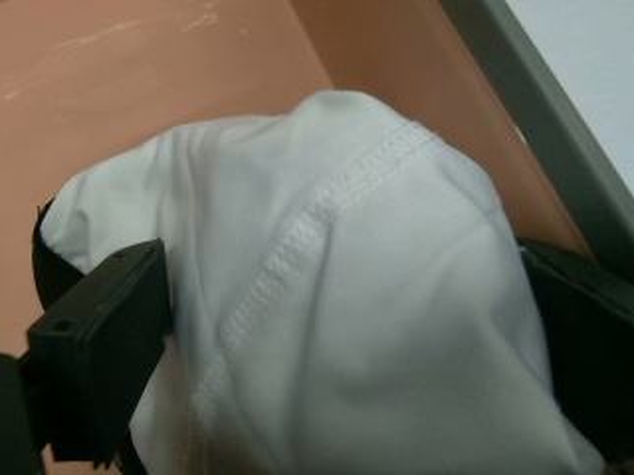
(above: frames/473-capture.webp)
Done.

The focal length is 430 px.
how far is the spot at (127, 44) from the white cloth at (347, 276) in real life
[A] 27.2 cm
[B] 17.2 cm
B
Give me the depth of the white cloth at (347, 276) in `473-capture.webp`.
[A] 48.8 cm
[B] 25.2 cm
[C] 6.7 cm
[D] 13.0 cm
C
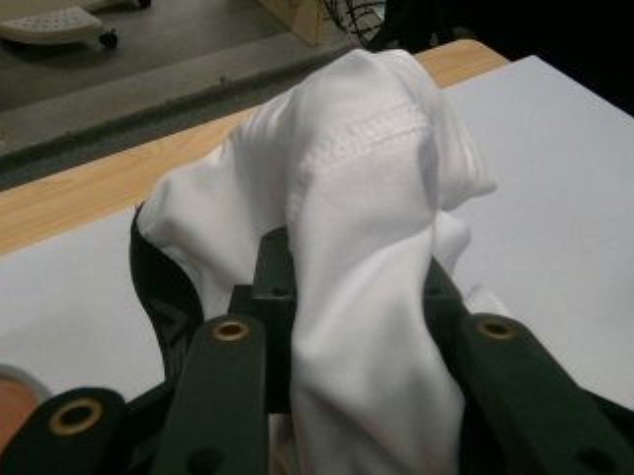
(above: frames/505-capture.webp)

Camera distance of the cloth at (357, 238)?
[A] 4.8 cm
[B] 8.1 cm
B
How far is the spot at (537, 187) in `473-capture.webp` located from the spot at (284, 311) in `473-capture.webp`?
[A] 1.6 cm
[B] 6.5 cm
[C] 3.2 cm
B
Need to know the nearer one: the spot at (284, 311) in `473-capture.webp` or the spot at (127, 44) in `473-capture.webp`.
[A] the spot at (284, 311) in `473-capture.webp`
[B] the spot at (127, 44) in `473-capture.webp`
A
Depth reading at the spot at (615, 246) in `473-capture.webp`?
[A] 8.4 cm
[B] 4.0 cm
A
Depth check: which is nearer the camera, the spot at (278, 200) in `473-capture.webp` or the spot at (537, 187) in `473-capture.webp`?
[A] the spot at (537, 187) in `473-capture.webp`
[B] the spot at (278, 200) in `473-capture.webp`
B
